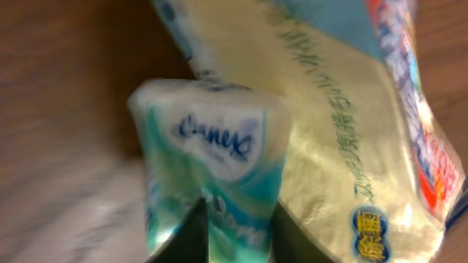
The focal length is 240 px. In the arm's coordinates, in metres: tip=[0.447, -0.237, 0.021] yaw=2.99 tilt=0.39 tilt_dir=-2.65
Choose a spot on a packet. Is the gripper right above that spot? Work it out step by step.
Packet: pixel (213, 126)
Where the gripper would land: (231, 217)
Error right in the picture ≈ -0.006 m
Error up in the picture ≈ 0.037 m
Picture right, in the arm's axes = (cos(yaw), sin(yaw)) = (cos(2.99), sin(2.99)) = (-0.989, 0.151)
Picture up, in the arm's axes = (-sin(yaw), cos(yaw)) = (-0.151, -0.989)
Move = error right * picture right + error up * picture up = -0.006 * (-0.989, 0.151) + 0.037 * (-0.151, -0.989) = (0.000, -0.037) m
New position = tip + move = (0.447, -0.237) + (0.000, -0.037) = (0.447, -0.274) m
Length of the move = sqrt(0.000^2 + (-0.037)^2) = 0.037 m
Lined up (within 0.02 m)? 0.037 >= 0.02, so no
